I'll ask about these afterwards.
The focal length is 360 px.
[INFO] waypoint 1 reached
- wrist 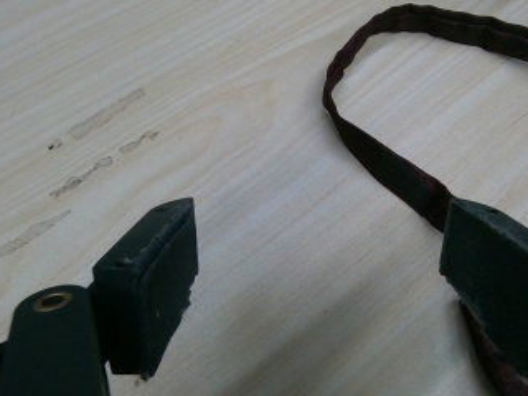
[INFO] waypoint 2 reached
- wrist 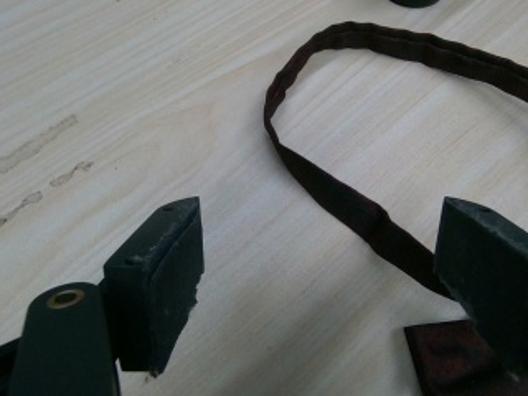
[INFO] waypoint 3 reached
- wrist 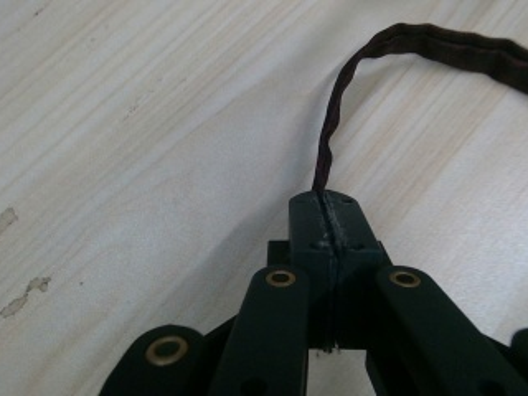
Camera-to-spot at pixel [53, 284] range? ~12.4 cm
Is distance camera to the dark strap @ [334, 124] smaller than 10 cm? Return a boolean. false
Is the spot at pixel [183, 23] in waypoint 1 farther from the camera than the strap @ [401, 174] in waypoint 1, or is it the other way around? the spot at pixel [183, 23] in waypoint 1
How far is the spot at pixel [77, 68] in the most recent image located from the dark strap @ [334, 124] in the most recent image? ~9.9 cm
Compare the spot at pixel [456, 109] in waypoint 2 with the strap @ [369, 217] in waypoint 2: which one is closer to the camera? the strap @ [369, 217] in waypoint 2
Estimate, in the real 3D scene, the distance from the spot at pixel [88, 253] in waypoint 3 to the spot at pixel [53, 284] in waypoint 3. ~1.5 cm
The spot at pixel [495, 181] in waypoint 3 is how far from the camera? ~11.7 cm
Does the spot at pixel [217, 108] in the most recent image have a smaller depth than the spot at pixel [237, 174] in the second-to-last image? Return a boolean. true
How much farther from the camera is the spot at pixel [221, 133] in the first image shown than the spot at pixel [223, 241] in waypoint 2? 2.3 cm
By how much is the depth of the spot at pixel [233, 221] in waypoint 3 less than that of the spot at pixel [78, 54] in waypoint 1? 7.1 cm
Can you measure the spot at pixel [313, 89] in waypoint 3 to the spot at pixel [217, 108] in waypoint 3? ~3.5 cm
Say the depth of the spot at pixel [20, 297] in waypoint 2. ~13.8 cm
